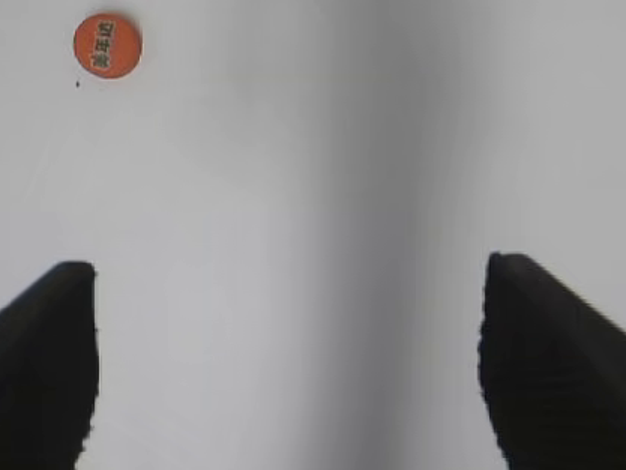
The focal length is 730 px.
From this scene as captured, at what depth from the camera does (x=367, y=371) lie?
0.370 m

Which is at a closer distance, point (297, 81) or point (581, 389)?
point (581, 389)

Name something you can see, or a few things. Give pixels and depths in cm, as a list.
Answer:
- cap (107,45): 31.9 cm

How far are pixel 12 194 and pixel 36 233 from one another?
0.021 m

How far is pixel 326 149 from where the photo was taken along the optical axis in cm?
34.8

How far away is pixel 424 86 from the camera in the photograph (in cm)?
34.4

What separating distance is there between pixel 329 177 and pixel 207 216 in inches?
2.40

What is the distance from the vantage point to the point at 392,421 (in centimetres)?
37.5

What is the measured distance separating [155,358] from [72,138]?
0.369 ft

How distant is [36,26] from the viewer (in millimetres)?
331

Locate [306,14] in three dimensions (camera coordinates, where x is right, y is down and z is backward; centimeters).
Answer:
(-0.3, -10.3, -33.5)

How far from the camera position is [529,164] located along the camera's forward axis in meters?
0.353

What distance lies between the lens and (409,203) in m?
0.354

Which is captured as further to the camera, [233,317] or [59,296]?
[233,317]

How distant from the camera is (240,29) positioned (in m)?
0.335

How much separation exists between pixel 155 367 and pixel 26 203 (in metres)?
0.100

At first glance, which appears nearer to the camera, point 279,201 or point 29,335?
point 29,335

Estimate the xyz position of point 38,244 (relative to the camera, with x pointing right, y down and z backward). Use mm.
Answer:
(-130, 4, -351)
